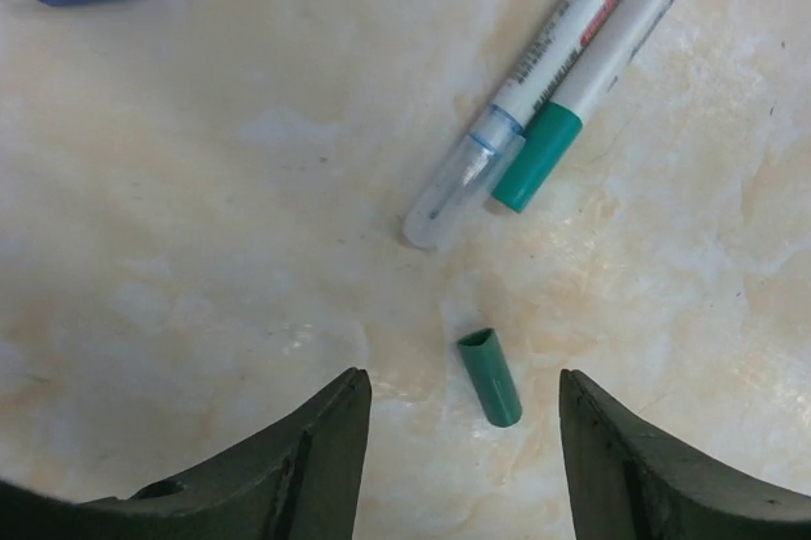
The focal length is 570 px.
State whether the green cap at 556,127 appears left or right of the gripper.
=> right
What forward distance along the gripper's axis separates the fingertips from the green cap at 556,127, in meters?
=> 0.06
